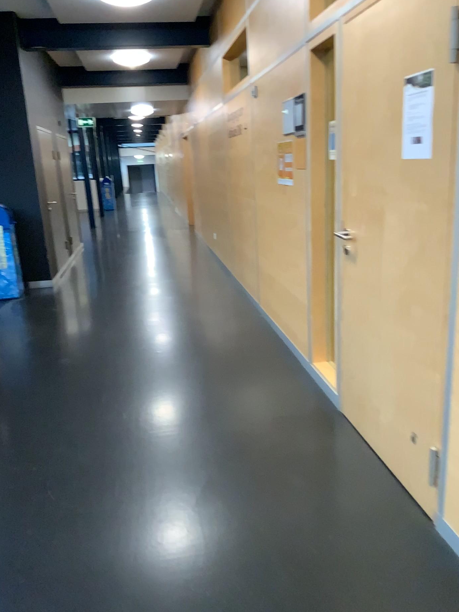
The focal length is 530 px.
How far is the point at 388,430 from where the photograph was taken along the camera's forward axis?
2432mm

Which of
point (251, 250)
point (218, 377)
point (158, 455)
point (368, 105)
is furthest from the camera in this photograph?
point (251, 250)

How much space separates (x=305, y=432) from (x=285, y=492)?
55cm

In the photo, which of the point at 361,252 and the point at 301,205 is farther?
the point at 301,205

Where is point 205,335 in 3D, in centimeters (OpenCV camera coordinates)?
(-20, 25, 447)

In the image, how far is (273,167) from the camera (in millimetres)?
4027

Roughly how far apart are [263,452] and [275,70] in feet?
8.42

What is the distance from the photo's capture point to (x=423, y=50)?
185 cm

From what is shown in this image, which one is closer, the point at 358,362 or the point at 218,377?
the point at 358,362

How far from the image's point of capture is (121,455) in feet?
8.90

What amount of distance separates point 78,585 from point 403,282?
1665 mm

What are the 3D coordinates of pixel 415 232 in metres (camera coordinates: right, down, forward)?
(0.71, -0.28, 2.02)

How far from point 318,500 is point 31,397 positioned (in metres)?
2.04

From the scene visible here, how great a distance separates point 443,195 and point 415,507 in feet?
4.18

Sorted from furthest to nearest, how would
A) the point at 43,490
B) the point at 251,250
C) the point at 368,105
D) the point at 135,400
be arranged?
the point at 251,250
the point at 135,400
the point at 43,490
the point at 368,105

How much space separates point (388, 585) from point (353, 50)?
219 centimetres

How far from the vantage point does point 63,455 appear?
2.75 m

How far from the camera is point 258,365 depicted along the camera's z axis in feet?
12.4

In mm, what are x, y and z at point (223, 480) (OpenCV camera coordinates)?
(-28, 807, 2465)

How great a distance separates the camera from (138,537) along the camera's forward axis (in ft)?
6.91

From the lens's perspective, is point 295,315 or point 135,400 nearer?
point 135,400

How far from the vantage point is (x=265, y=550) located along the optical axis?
200 cm

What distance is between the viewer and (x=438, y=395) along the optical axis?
1.94 m
